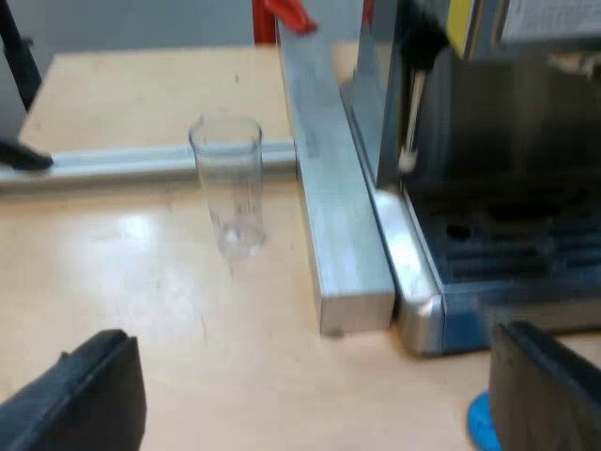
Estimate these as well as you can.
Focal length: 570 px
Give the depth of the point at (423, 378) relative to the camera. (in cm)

Around 39 centimeters.

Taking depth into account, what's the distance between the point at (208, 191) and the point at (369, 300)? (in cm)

~15 centimeters

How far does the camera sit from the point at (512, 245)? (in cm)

Close to 41 centimeters.

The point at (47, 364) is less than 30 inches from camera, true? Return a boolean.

True

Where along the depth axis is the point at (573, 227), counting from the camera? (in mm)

420 millimeters, roughly.

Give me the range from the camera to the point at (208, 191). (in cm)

The camera is 43 centimeters from the point at (208, 191).

